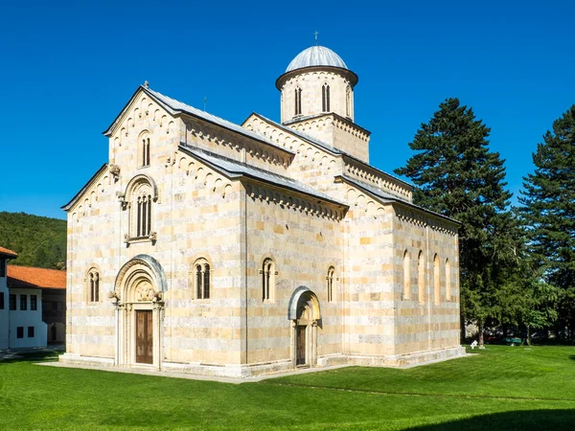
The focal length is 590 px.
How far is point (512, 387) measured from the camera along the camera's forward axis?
71.9 feet

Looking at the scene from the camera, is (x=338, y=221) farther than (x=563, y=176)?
No

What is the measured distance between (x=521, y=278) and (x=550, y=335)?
1306 centimetres

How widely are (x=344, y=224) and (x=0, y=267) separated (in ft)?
99.3

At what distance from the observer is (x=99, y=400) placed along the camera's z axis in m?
18.2

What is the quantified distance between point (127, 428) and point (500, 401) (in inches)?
444

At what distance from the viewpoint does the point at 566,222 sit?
159 feet

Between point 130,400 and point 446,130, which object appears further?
point 446,130

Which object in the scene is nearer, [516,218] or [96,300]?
[96,300]

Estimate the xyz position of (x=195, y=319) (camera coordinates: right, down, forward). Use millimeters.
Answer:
(-3884, 4367, 24875)

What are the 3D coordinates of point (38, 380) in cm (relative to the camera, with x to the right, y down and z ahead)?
(-962, 639, 2291)

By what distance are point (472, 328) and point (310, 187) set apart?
34203 millimetres

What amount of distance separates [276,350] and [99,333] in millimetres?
9265

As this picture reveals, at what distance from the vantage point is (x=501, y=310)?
4416cm

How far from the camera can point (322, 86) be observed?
124ft

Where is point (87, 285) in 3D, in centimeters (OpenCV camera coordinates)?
(-994, 350, 2947)

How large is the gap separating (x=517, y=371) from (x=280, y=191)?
45.6ft

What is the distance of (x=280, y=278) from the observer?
25.8 metres

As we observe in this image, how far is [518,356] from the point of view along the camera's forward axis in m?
34.9

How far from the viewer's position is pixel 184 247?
84.6 feet

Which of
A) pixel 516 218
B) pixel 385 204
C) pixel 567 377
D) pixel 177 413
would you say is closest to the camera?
pixel 177 413

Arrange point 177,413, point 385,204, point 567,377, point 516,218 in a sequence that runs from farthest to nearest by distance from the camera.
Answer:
point 516,218 → point 385,204 → point 567,377 → point 177,413

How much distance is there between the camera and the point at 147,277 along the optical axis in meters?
27.1
